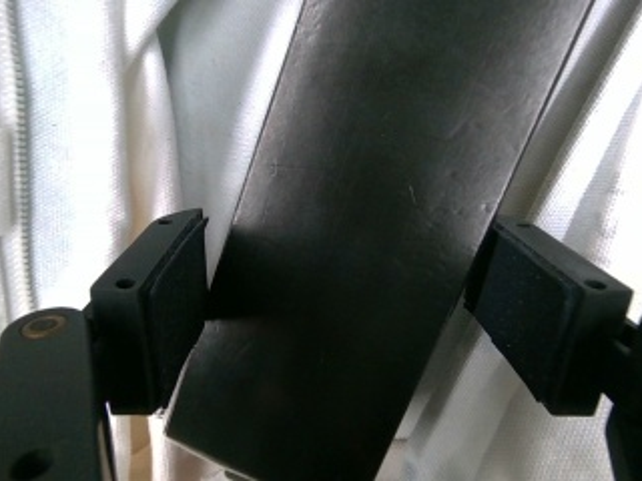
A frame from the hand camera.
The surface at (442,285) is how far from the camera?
approx. 8.1 cm

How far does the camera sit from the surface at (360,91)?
approx. 7.5 cm

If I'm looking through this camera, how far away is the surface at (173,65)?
approx. 14.8 cm

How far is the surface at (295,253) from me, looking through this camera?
approx. 9.0 cm

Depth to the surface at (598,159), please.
approx. 10.8 cm

